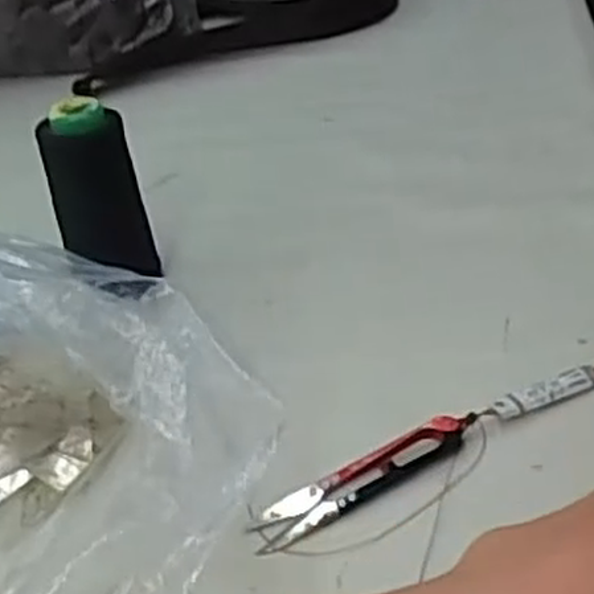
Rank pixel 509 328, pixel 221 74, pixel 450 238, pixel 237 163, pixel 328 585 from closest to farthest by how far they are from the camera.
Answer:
pixel 328 585, pixel 509 328, pixel 450 238, pixel 237 163, pixel 221 74

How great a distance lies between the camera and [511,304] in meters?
0.53

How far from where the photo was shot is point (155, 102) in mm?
825

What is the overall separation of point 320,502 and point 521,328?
0.16 meters

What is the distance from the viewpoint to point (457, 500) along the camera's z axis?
0.42 m

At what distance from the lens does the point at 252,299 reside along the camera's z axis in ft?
1.89

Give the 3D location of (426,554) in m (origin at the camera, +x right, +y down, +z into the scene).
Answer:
(0.054, 0.107, 0.404)

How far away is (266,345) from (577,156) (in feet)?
0.86

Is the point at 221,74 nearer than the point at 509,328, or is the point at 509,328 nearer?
the point at 509,328

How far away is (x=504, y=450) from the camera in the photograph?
17.25 inches

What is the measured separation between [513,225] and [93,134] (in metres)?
0.26

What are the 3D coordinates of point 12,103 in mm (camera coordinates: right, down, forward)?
(-244, -165, 857)

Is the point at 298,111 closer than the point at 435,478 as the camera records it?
No

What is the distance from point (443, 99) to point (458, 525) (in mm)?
444

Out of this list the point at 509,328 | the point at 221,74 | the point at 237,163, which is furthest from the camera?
the point at 221,74

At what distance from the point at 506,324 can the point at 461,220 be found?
0.12 metres

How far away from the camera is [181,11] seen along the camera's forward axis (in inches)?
34.66

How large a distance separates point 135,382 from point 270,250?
21.3cm

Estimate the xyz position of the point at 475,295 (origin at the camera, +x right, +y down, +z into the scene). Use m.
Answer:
(0.098, 0.000, 0.546)

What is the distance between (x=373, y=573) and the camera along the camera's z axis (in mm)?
396

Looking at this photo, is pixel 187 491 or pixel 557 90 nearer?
pixel 187 491

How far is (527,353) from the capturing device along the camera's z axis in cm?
50.2

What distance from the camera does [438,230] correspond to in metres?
0.61
